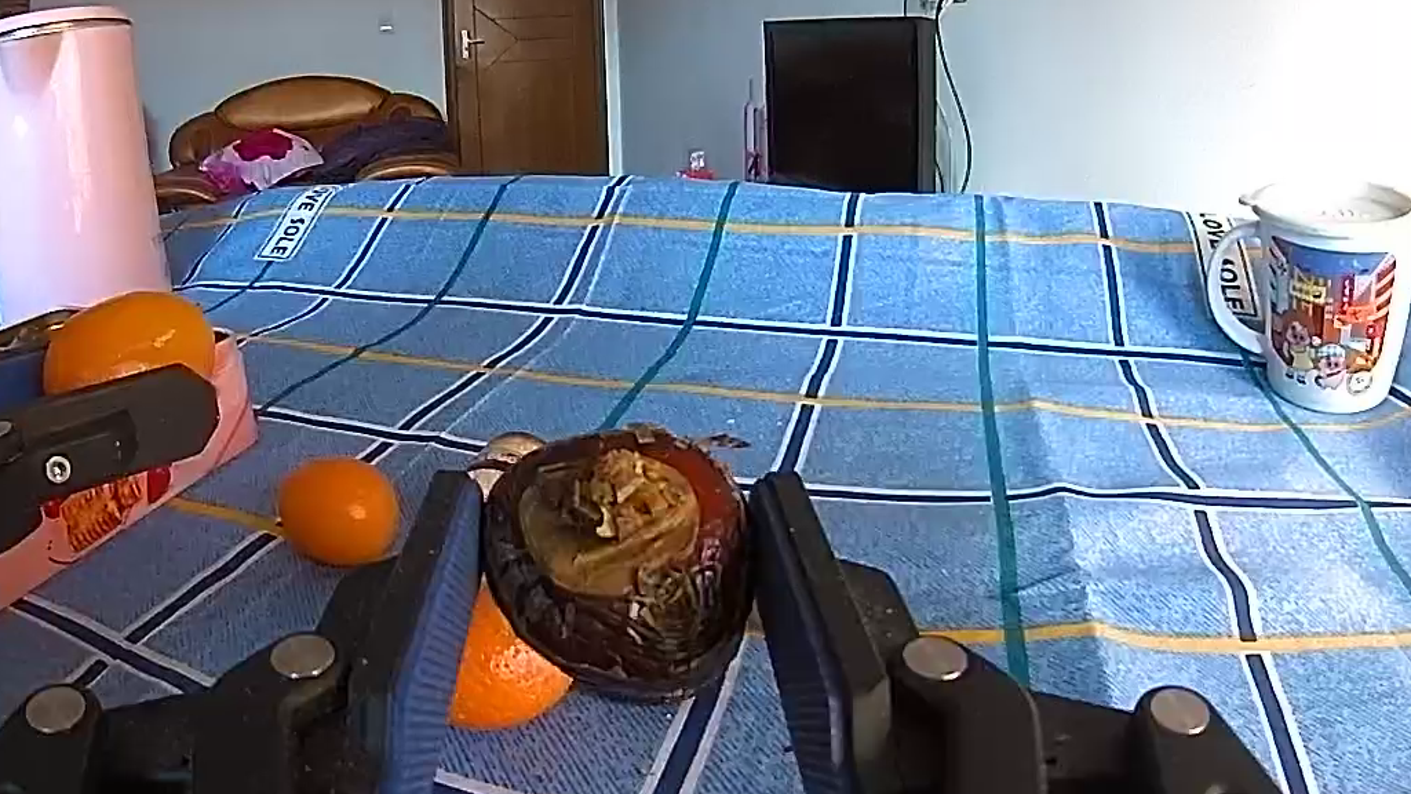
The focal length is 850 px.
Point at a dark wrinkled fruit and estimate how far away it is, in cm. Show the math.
Position in the image: (618, 561)
Opposite edges: (494, 595), (746, 541)
Apparent span = √((746 - 494)² + (595 - 541)²) = 258 px
Physical span ≈ 3.4 cm
Distance from the camera = focal length × physical span / apparent span = 850 × 3.4 / 258 = 11.2 cm
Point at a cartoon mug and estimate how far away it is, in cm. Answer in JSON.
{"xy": [1338, 243], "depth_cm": 26.8}
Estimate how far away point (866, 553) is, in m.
0.241
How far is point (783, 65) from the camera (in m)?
2.170
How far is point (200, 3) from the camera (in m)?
3.931
